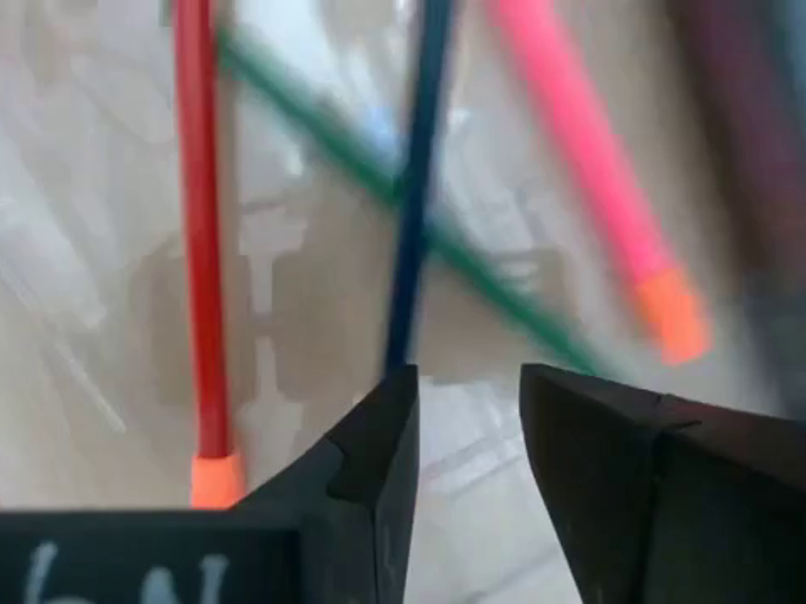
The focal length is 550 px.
1. the depth at the dark pencil seen at x=417, y=143? Tell me briefly.
12.8 cm or so.
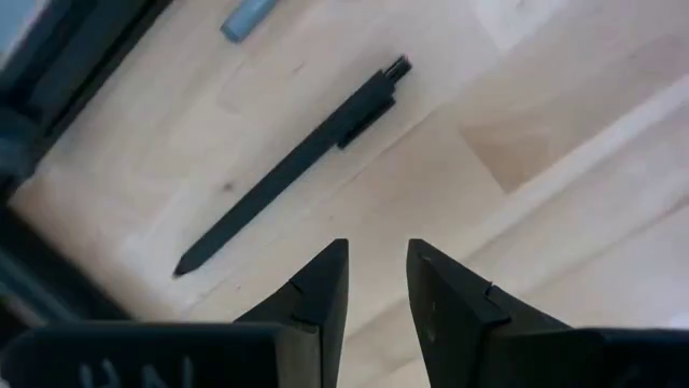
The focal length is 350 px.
2. the depth at the grey-blue pen? Tell me briefly.
13.0 cm or so.
